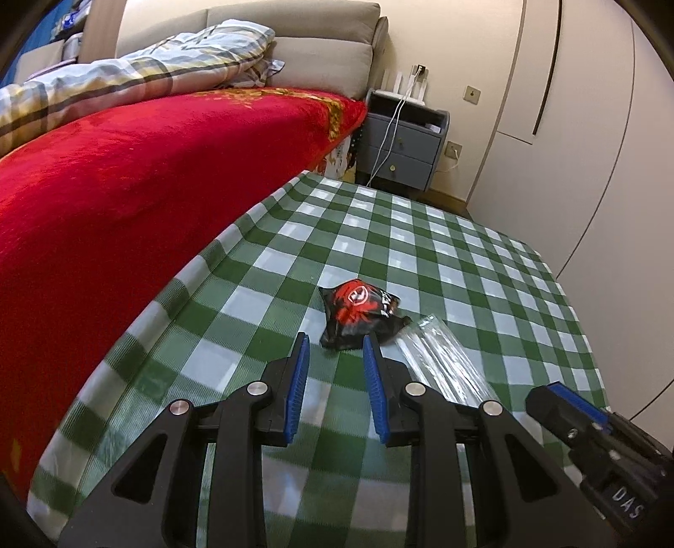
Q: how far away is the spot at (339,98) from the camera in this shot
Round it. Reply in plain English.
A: It's 74 cm away.
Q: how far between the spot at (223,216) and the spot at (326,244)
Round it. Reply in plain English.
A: Just about 11 cm.
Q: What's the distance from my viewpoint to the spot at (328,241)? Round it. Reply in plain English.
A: About 28 cm from the camera.
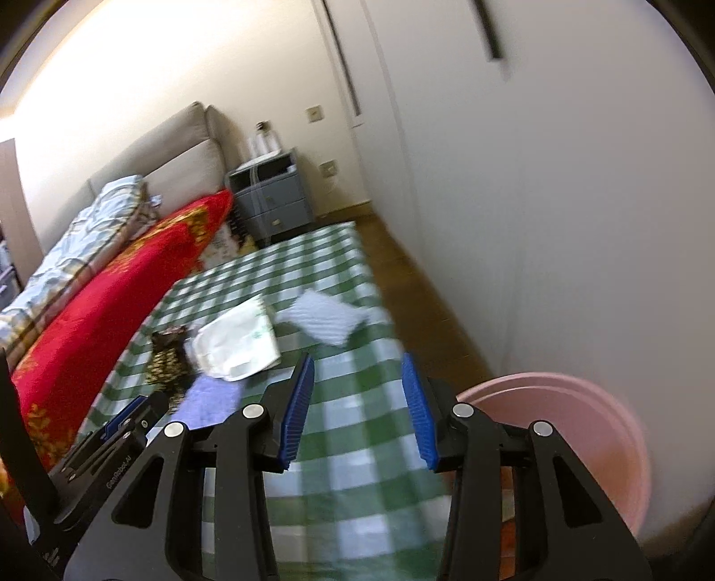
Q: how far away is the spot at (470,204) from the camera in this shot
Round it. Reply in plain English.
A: It's 41 cm away.
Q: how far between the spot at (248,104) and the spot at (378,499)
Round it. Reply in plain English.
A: Just about 170 cm.
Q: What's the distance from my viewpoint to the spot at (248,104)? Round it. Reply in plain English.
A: About 118 cm from the camera.
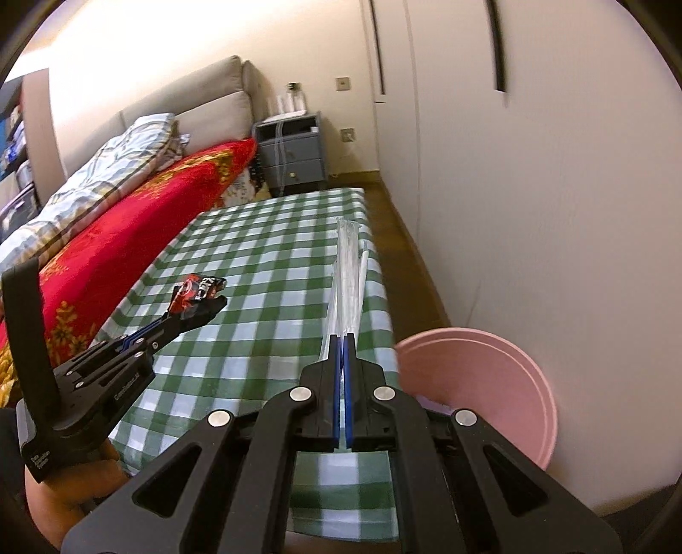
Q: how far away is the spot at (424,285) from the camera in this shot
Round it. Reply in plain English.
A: It's 82 cm away.
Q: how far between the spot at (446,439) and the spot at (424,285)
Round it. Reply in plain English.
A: Just about 80 cm.
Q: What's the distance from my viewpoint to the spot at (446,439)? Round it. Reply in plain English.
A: About 6 cm from the camera.
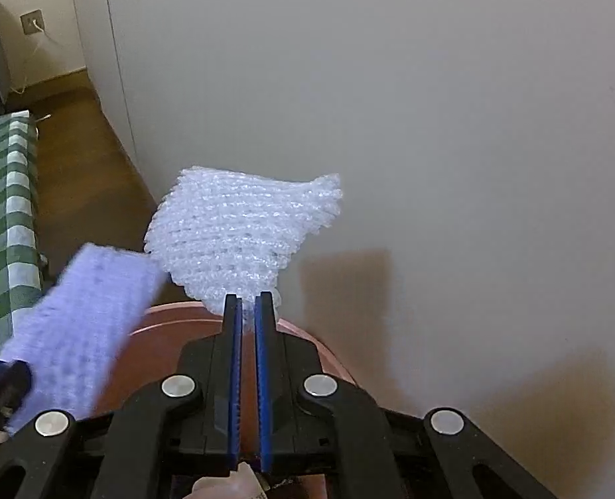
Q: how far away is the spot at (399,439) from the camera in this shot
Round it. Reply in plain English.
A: It's 8 cm away.
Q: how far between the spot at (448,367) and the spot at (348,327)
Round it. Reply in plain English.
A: Just about 9 cm.
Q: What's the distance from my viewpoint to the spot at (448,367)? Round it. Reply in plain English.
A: About 20 cm from the camera.
